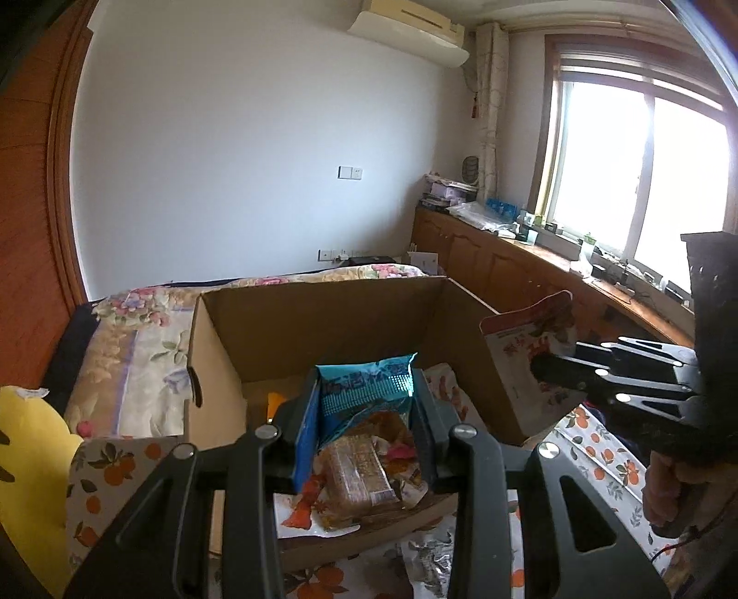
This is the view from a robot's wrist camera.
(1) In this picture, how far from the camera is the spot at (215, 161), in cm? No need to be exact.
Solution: 137 cm
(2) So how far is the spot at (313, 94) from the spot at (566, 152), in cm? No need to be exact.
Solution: 174 cm
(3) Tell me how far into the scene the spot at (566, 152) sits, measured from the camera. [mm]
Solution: 1393 mm
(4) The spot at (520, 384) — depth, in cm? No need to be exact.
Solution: 16 cm
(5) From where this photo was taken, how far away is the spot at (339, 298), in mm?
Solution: 313 mm
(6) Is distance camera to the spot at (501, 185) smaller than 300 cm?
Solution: Yep
